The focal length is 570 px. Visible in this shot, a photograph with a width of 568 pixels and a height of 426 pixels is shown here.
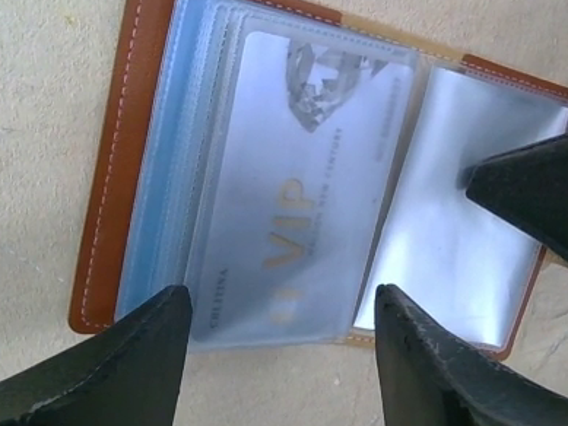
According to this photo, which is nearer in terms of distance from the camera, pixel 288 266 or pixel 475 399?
pixel 475 399

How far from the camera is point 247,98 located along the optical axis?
0.146 metres

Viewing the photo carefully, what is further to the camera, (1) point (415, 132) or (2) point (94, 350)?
(1) point (415, 132)

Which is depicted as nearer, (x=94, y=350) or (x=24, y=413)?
(x=24, y=413)

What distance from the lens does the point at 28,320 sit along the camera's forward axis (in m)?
0.166

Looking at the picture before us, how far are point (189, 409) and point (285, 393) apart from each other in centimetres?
3.3

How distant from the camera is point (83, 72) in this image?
150mm

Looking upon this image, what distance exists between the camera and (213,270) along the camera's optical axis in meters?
0.160

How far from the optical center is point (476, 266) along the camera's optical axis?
204 mm

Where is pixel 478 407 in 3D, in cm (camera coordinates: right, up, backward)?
(2.4, -2.4, -7.0)

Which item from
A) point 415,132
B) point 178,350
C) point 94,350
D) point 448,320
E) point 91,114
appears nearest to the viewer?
point 94,350

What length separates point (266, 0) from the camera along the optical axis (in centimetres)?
15.6

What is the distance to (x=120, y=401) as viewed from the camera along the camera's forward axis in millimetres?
92

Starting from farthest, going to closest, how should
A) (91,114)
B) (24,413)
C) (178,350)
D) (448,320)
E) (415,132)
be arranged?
1. (448,320)
2. (415,132)
3. (91,114)
4. (178,350)
5. (24,413)

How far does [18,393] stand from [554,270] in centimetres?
19.9

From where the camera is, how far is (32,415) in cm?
6.9

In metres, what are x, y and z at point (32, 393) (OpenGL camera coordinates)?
(-0.034, -0.025, -0.080)

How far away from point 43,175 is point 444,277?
0.443 feet

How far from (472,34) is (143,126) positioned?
0.348 ft

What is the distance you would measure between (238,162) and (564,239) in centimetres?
9.9

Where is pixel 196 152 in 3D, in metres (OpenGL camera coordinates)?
(-0.023, 0.016, -0.152)

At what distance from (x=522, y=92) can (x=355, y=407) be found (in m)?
0.127

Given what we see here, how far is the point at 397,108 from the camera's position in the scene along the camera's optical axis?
0.536 ft
